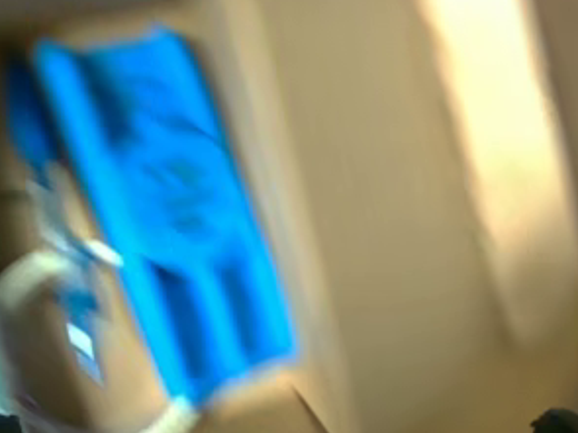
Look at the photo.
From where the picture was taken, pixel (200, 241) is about 238 mm away.
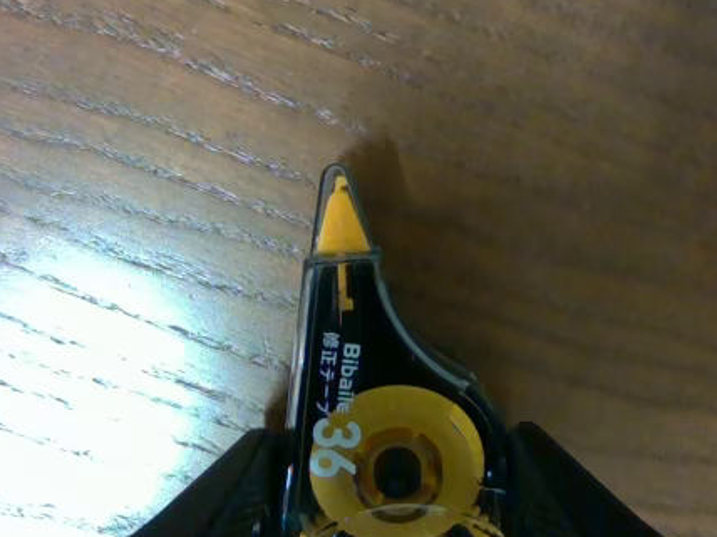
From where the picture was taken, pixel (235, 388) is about 100 mm away.
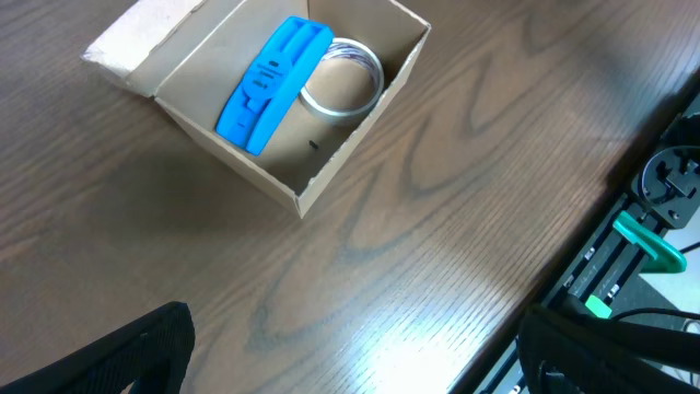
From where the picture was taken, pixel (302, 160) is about 369 mm away.
